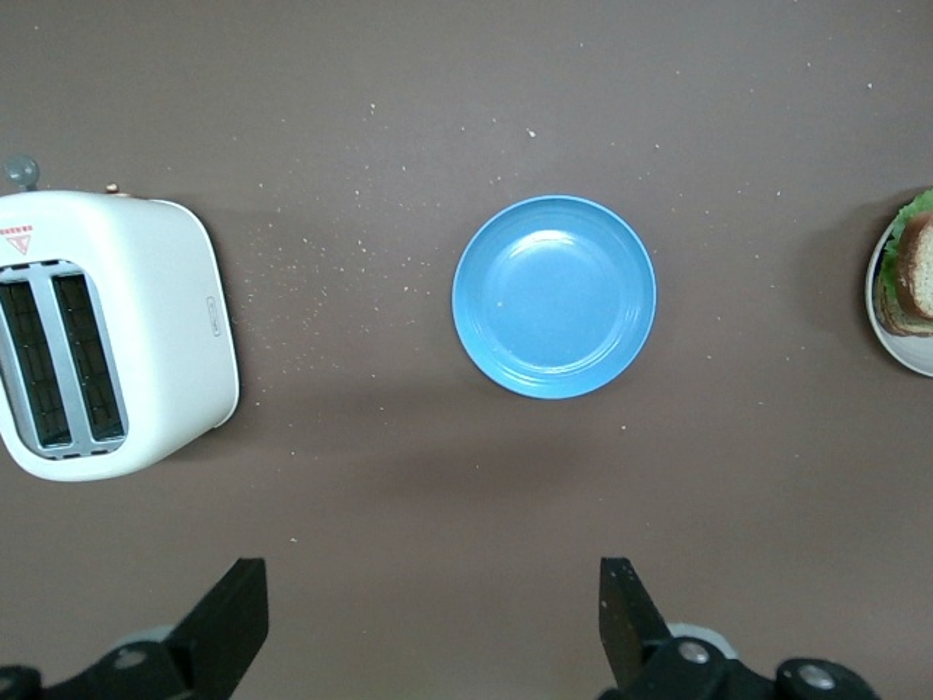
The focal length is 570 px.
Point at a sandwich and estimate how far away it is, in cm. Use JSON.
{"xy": [901, 298], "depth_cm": 52.8}
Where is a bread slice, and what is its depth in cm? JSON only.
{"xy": [911, 248], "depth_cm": 49.6}
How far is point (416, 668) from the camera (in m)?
0.652
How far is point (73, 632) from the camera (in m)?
0.643
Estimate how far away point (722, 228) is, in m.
0.561
